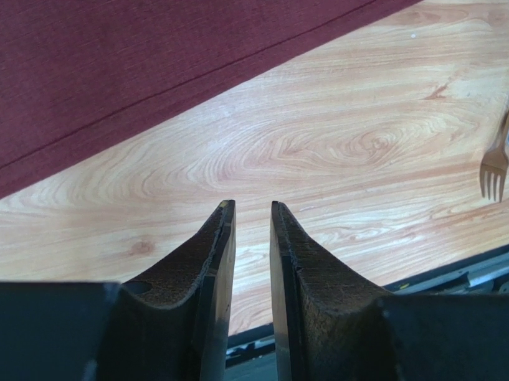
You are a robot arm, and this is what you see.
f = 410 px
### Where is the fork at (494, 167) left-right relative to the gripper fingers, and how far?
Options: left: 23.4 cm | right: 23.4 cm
right: 23.4 cm

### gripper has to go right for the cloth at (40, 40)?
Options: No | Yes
No

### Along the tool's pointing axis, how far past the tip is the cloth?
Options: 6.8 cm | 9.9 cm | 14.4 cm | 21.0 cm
9.9 cm

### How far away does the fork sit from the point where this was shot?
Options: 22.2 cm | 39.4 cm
39.4 cm

